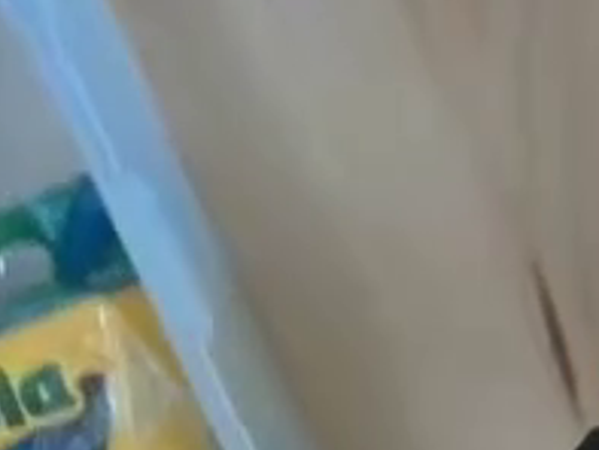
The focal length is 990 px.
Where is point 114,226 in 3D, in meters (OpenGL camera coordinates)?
(-0.029, -0.001, -0.174)

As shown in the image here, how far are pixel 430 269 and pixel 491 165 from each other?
2.1 centimetres

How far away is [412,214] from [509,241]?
18 mm

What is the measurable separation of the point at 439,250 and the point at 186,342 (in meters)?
0.04

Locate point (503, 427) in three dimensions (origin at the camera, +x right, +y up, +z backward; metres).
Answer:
(0.036, -0.036, -0.171)

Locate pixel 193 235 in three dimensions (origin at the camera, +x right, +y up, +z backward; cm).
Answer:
(-1.7, -0.2, -17.7)

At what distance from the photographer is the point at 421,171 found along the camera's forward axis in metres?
0.17

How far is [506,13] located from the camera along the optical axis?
16.4cm

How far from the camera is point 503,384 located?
0.559 feet

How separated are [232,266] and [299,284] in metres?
0.01

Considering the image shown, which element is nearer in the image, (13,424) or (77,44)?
(13,424)

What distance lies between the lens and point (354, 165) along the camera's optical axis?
175 millimetres

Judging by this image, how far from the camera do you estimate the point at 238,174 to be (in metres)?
0.18

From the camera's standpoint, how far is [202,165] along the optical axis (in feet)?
0.60

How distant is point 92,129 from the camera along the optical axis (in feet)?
0.60

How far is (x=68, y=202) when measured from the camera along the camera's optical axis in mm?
178

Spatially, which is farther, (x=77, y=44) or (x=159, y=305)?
(x=77, y=44)

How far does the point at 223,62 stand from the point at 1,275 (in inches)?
2.03

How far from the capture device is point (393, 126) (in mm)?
172
